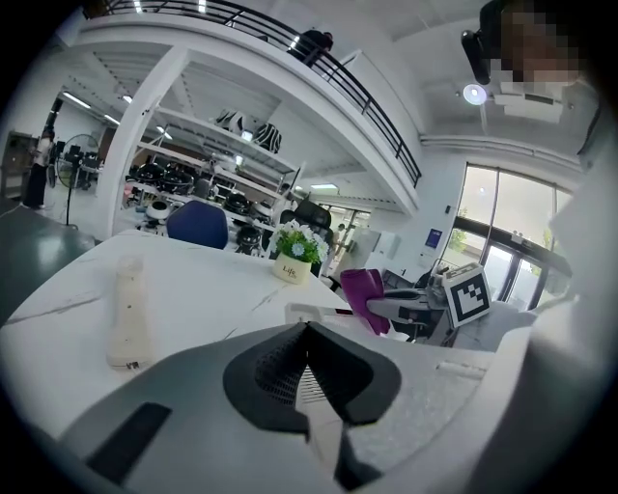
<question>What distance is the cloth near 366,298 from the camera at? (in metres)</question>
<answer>It's 0.242 metres away.</answer>
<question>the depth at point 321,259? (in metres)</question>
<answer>Its depth is about 0.441 metres.</answer>
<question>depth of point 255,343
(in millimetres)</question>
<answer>That's 74 millimetres.</answer>
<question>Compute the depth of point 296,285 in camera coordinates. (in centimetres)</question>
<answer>The depth is 46.2 centimetres.</answer>
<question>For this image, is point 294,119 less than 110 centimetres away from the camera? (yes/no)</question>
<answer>No</answer>
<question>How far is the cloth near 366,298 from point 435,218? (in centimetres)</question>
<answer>roughly 406.7 centimetres</answer>
